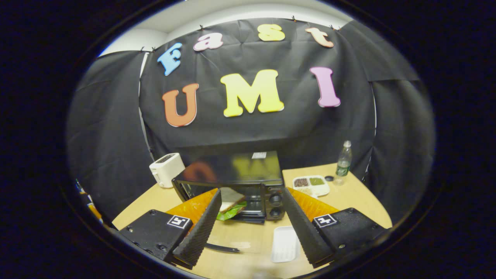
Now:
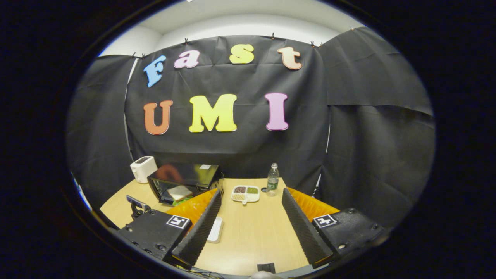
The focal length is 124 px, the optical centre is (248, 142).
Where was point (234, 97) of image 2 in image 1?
[274, 72]
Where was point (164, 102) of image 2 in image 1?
[188, 87]
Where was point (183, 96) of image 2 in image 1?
[212, 77]
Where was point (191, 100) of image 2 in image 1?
[222, 79]
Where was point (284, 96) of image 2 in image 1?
[329, 70]
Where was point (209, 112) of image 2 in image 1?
[248, 90]
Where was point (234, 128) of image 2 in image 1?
[281, 107]
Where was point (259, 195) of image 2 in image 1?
[328, 185]
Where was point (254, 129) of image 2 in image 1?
[305, 107]
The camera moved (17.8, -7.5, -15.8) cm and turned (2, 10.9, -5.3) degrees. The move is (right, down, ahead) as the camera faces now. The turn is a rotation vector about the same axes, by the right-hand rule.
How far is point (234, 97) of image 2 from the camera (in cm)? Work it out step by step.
Match in image 1: (274, 72)
Lens distortion: too large to triangulate
Estimated depth ≈ 79.4 cm
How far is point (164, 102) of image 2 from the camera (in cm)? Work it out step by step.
Match in image 1: (188, 87)
Lens distortion: too large to triangulate
Estimated depth ≈ 73.8 cm
